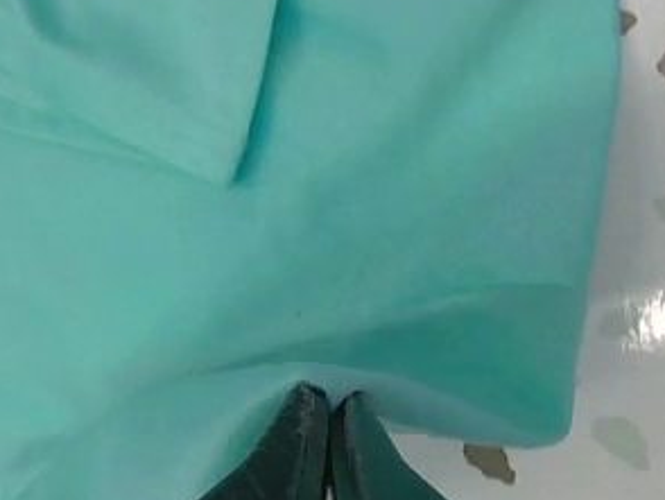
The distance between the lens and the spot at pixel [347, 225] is 246 mm.
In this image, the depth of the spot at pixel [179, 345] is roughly 263 mm.
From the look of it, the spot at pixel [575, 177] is 231 mm from the camera.
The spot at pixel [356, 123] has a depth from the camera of 241 mm.
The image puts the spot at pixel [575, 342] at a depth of 239 mm.
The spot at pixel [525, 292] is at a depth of 239 mm.
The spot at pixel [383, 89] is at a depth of 238 mm.
